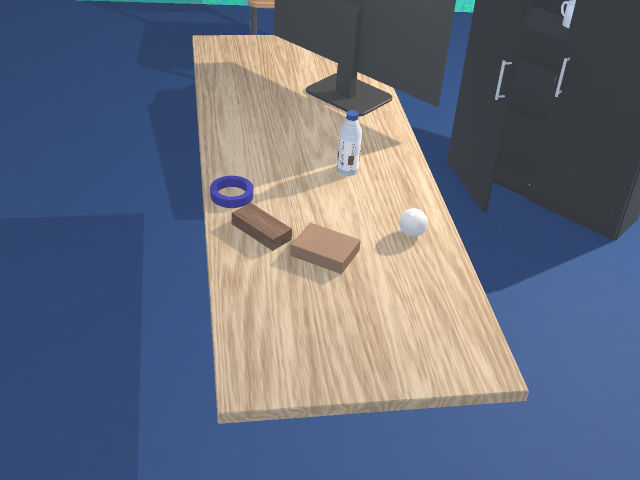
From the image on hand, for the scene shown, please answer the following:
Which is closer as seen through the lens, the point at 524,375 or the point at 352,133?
the point at 352,133

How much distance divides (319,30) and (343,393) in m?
1.27

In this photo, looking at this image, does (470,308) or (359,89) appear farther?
(359,89)

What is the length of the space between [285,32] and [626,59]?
3.955ft

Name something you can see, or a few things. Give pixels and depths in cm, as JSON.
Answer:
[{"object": "ball", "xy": [413, 222], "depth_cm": 196.8}, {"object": "monitor", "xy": [371, 46], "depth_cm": 240.2}]

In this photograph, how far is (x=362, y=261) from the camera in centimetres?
192.9

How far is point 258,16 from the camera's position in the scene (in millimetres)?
4779

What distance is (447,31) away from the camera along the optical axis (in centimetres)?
220.9

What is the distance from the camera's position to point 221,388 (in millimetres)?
1605

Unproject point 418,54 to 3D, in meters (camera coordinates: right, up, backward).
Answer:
(0.264, 0.498, -2.304)

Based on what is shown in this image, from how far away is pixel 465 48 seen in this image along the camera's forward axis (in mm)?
4605

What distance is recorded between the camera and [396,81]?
7.863 ft

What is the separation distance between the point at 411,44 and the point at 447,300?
0.80 meters

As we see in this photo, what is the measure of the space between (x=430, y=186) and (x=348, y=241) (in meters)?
0.36

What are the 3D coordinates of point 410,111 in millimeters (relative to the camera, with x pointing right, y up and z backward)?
(424, 602, -4019)

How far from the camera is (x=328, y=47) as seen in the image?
8.249 ft

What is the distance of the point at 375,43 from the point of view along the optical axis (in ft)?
7.83

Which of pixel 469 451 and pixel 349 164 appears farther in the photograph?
pixel 469 451
